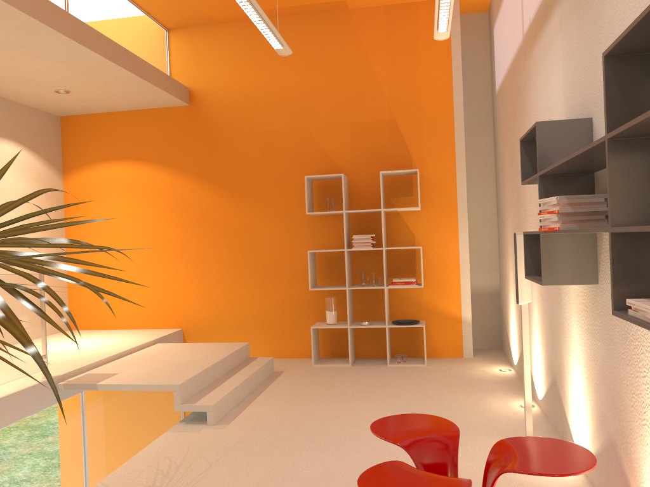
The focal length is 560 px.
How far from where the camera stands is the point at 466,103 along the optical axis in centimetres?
647

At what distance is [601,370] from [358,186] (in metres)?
3.86

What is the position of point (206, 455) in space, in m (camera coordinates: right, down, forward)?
(-0.74, 1.33, 3.52)

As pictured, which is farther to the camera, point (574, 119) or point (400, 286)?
point (400, 286)

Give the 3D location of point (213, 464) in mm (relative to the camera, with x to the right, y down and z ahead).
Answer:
(-668, 1326, 3374)

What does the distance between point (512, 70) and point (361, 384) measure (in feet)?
10.1

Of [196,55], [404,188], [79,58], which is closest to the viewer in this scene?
[79,58]

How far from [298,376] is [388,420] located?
2885 millimetres

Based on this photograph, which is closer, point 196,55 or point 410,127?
point 410,127

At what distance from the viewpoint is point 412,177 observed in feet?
20.0

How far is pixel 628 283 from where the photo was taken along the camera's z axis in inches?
66.0

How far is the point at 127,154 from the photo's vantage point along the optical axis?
6672 millimetres

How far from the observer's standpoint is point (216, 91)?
6472 millimetres

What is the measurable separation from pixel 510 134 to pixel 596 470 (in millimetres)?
3140

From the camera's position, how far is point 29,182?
20.5ft

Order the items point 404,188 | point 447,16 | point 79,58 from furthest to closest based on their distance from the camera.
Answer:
point 404,188
point 79,58
point 447,16

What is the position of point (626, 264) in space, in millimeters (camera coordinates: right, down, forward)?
(897, 63, 1676)

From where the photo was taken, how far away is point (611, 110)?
5.51 ft

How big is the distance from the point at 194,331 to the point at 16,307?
2.72m

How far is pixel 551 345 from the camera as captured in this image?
3.73 meters

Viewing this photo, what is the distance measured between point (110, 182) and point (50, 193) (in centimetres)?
68

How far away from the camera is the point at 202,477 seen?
3193 millimetres
